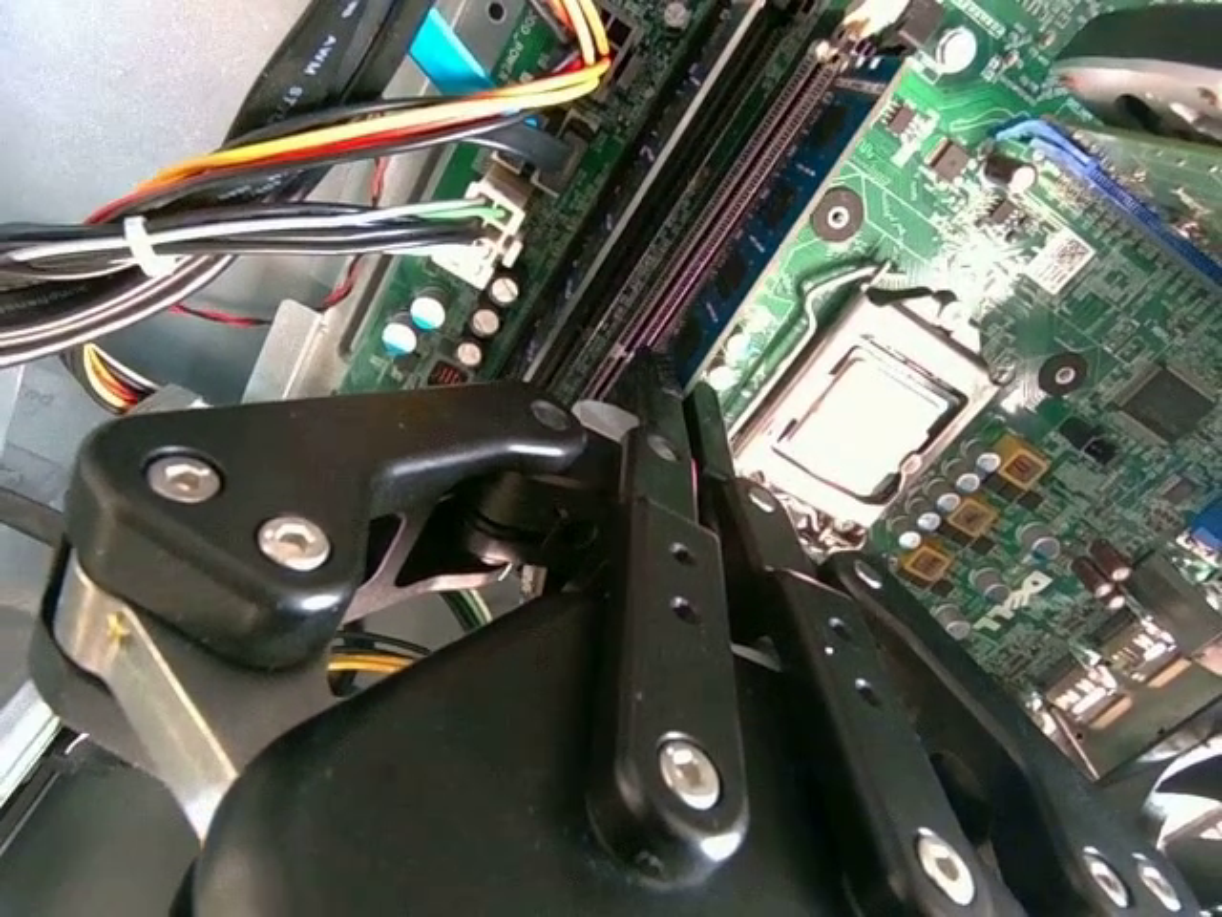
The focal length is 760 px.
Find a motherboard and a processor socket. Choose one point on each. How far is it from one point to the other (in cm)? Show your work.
Motherboard: pixel (940, 285), depth: about 17.8 cm
Processor socket: pixel (863, 411), depth: about 18.9 cm
Offset in the image plane: about 3.3 cm
Depth offset = 18.9 - 17.8 = 1.1 cm
Total distance = sqrt(offset in the image plane^2 + depth offset^2) = sqrt(3.3^2 + 1.1^2) = 3.5 cm
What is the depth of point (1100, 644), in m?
0.23
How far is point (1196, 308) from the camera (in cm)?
18.1
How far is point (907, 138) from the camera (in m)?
0.16
